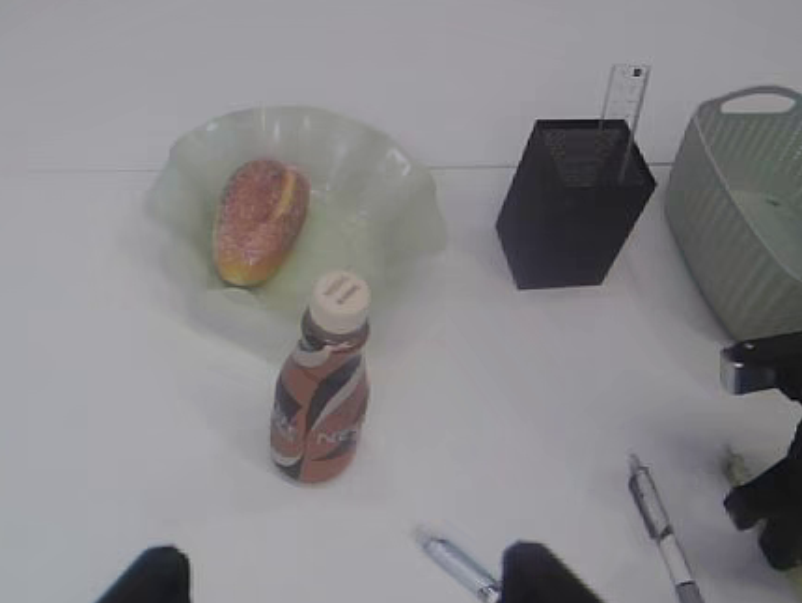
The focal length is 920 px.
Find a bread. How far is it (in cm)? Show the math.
Position in the image: (265, 195)
Edge pixels: (238, 284), (278, 163)
Apparent size = √((278 - 238)² + (284 - 163)²) = 127 px
Actual size ≈ 9.5 cm
Distance = focal length · actual size / apparent size = 920 · 9.5 / 127 = 68.8 cm
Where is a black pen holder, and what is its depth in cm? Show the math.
Position in the image: (580, 189)
Edge pixels: (542, 287), (607, 122)
Apparent size = √((607 - 542)² + (287 - 122)²) = 177 px
Actual size ≈ 12.9 cm
Distance = focal length · actual size / apparent size = 920 · 12.9 / 177 = 67.1 cm
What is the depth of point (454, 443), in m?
0.629
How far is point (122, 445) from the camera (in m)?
0.600
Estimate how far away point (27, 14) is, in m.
0.844
